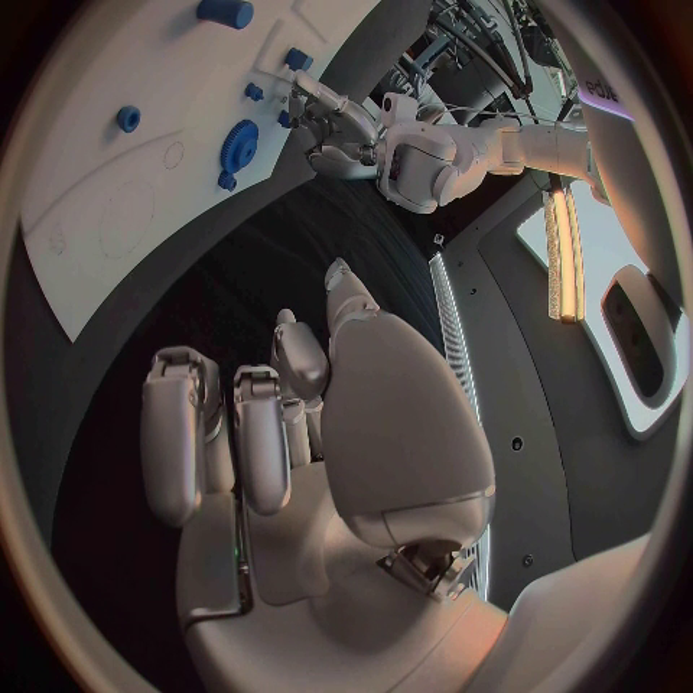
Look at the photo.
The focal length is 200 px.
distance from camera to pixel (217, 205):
258 mm
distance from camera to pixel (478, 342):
1461 mm
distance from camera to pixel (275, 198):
489 mm
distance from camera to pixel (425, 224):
2335 mm
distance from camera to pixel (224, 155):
167 mm
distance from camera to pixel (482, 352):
1388 mm
